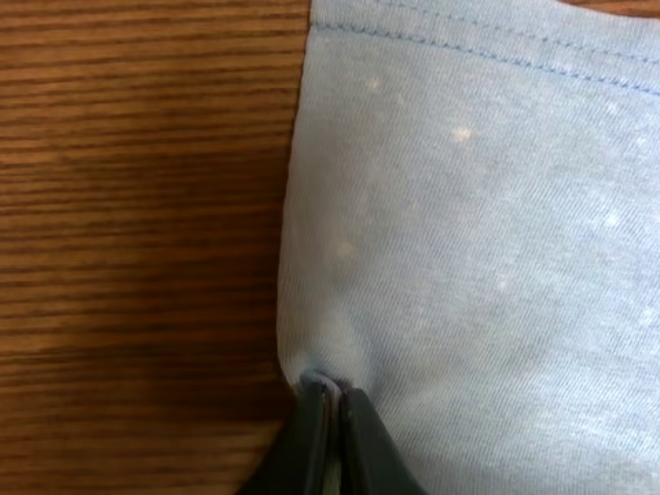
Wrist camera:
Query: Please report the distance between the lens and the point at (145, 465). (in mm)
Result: It's roughly 104 mm from the lens.
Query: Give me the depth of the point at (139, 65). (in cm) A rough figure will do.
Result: Depth: 10 cm.
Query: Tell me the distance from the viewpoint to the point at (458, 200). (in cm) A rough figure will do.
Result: 10 cm from the camera.
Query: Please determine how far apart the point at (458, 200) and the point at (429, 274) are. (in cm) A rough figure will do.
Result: Around 2 cm.
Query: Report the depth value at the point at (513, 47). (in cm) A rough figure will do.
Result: 10 cm, roughly.
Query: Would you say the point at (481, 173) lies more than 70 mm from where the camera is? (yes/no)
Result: yes
